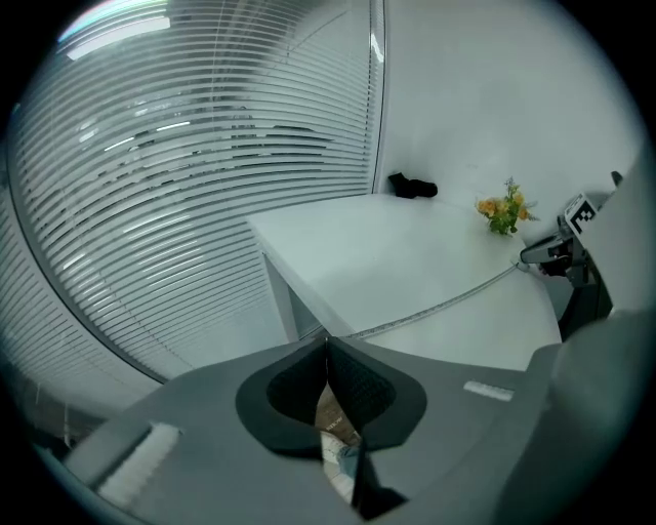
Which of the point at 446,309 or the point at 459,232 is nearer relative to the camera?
the point at 446,309

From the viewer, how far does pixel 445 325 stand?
12.1cm

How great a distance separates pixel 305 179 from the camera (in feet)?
1.320

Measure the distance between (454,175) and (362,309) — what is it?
799mm

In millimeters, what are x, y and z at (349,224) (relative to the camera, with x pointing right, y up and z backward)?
(45, 79, -311)

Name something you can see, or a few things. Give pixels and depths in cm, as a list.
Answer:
- tape [437, 308]: 13.8 cm

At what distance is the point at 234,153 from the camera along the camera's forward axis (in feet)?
0.852

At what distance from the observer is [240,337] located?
47.9cm

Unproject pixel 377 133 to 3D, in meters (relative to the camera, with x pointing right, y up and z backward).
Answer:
(0.186, 0.476, -0.458)

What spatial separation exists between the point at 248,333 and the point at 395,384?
1.928ft

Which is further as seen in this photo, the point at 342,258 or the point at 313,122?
the point at 313,122

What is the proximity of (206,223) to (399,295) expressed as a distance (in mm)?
393

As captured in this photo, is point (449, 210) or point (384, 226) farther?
point (449, 210)

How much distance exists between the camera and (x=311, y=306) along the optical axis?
0.178 m

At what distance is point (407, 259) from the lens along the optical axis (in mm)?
210

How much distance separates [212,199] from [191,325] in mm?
355

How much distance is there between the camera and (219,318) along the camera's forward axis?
400 mm

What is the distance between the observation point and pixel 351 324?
126mm
